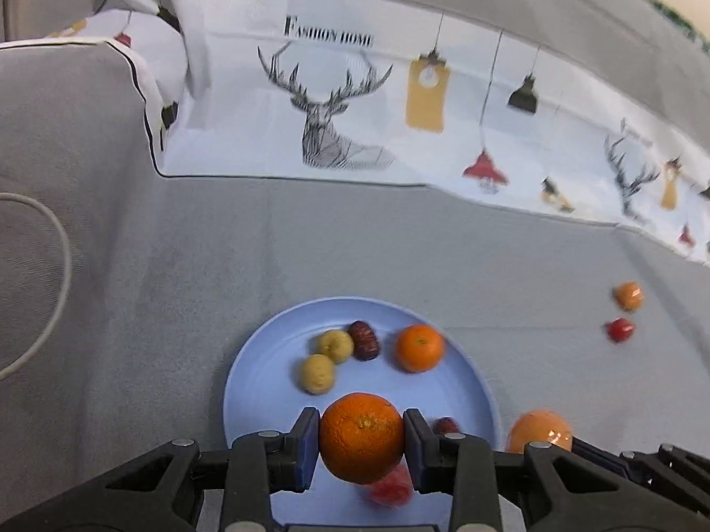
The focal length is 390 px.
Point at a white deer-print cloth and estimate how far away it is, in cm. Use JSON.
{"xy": [354, 107], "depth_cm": 47.9}
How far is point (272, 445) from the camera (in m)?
0.10
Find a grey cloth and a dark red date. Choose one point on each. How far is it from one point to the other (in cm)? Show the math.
Grey cloth: pixel (164, 266), depth ≈ 31.3 cm
Dark red date: pixel (363, 340), depth ≈ 29.9 cm
Offset in the image plane ≈ 18.7 cm
Depth offset = 31.3 - 29.9 = 1.4 cm
Distance = √(offset in the image plane² + depth offset²) = √(18.7² + 1.4²) = 18.8 cm
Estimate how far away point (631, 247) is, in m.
0.55
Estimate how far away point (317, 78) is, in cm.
45.3
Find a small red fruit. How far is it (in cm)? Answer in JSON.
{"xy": [620, 329], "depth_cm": 40.1}
